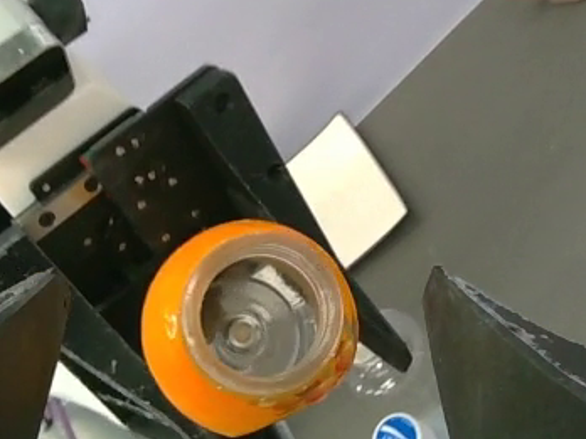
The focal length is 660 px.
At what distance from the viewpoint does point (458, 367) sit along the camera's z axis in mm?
128

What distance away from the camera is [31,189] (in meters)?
0.23

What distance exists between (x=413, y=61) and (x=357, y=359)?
526 millimetres

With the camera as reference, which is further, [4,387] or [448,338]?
[448,338]

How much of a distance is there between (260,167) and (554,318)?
1.314 feet

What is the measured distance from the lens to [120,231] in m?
0.24

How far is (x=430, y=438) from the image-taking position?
13.78 inches

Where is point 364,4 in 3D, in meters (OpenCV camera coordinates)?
(0.089, -0.271, 0.824)

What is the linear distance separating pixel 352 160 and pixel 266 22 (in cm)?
19.6

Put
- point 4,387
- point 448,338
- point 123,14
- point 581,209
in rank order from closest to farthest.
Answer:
point 4,387
point 448,338
point 581,209
point 123,14

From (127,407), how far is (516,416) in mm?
175

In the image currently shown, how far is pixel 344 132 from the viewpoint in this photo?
810 mm

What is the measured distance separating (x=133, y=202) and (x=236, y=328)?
0.281ft

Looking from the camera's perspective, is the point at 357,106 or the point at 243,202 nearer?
the point at 243,202

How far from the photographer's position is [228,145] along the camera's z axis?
23.2cm

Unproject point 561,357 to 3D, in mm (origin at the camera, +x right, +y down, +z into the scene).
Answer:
(39, 20, 99)

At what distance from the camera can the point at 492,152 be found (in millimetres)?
681

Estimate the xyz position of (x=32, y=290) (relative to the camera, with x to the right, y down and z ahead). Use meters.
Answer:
(-0.050, 0.014, 0.126)

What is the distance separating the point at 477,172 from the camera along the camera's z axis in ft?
2.23

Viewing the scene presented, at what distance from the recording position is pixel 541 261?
0.58 m

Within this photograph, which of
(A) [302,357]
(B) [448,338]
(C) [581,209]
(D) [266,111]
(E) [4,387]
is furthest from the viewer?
(D) [266,111]

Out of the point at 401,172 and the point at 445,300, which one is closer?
the point at 445,300

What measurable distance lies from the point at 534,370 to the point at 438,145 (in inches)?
25.88
